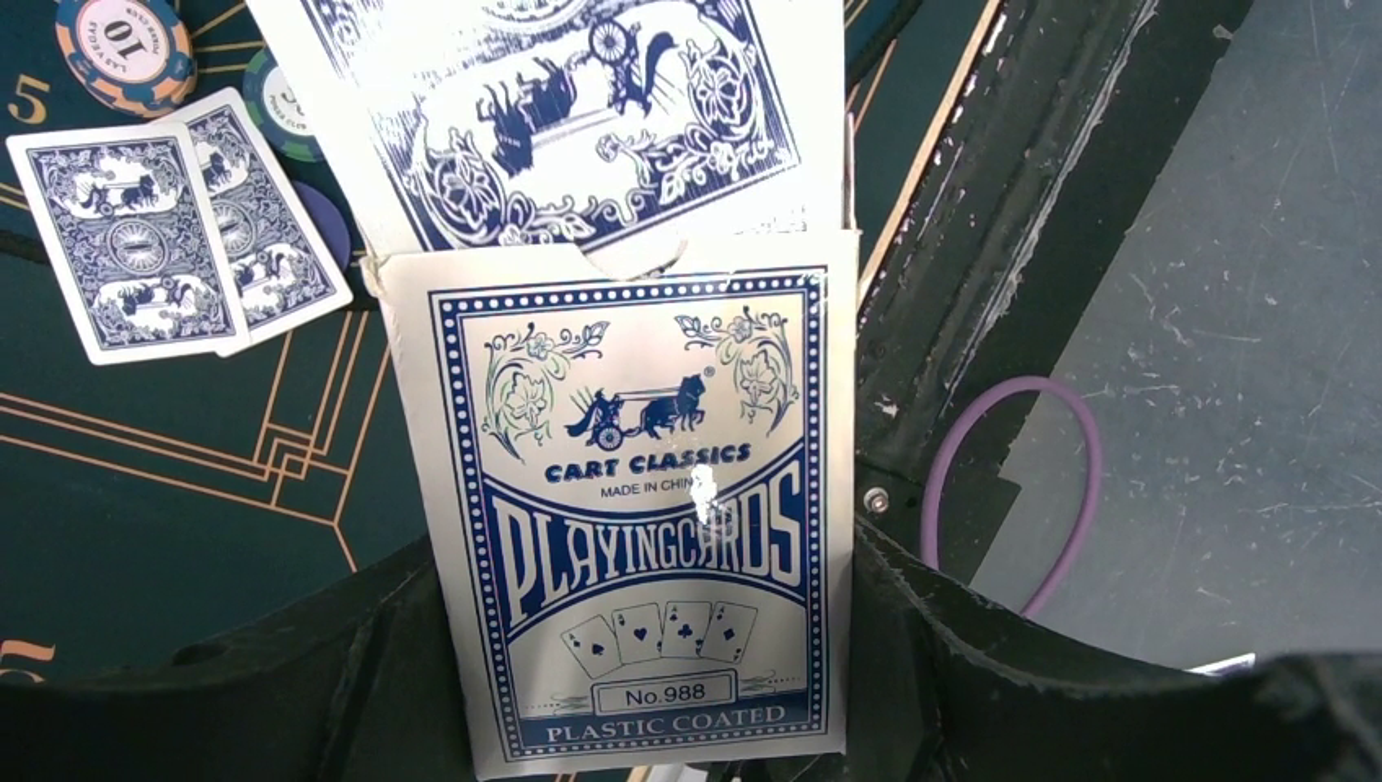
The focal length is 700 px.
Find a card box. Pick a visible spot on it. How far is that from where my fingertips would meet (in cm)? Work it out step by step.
Where the fingertips would meet: pixel (664, 512), depth ≈ 14.8 cm
Card box: pixel (652, 522), depth ≈ 9.9 cm
Forward = object depth - fingertip depth = 9.9 - 14.8 = -4.9 cm
Right of the fingertips ≈ 0.1 cm
Down from the fingertips ≈ -0.7 cm
Distance = √(forward² + right² + down²) = √((-4.9)² + 0.1² + (-0.7)²) = 5.0 cm
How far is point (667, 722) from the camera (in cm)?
4.3
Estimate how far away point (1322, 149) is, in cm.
35.1
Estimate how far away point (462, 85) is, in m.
0.08
